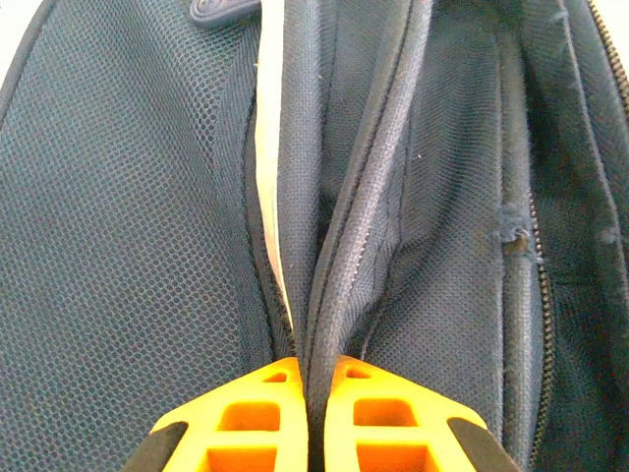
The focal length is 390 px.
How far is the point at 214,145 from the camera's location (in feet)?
0.411

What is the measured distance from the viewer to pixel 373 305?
0.352 ft

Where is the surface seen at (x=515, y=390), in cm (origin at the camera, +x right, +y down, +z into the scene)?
(5.1, 3.8, 9.5)

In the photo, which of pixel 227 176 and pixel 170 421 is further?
pixel 227 176

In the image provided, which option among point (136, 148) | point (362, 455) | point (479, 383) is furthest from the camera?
point (136, 148)

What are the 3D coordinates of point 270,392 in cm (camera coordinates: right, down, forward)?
(-0.8, 3.0, 7.2)

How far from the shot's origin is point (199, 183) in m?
0.127

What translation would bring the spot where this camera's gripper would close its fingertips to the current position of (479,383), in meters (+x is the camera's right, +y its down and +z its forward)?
(0.039, 0.001, 0.000)

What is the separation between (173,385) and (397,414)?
73 millimetres

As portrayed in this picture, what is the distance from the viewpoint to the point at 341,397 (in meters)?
0.070

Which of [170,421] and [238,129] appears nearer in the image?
[170,421]

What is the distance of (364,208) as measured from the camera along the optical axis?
74 mm

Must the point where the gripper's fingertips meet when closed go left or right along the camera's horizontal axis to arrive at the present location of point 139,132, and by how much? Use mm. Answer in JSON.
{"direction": "left", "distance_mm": 65}

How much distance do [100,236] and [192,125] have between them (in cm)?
4.9

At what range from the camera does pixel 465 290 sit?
3.98 inches

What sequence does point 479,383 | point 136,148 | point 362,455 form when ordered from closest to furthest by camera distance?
point 362,455
point 479,383
point 136,148

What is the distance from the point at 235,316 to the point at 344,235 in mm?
58

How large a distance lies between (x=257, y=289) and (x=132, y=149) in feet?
0.233

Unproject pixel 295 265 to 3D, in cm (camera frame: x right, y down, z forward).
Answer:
(-0.3, 0.6, 8.2)

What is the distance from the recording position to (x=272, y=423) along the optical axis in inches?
2.78

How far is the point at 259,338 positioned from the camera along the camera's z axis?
112mm

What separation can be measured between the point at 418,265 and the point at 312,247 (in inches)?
1.59

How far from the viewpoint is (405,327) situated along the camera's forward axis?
105mm

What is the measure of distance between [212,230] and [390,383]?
0.245 feet

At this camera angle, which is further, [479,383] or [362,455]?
[479,383]

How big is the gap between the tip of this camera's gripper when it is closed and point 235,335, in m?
0.035

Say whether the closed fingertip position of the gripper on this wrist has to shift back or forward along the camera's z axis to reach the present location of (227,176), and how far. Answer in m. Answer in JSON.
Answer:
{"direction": "forward", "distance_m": 0.029}
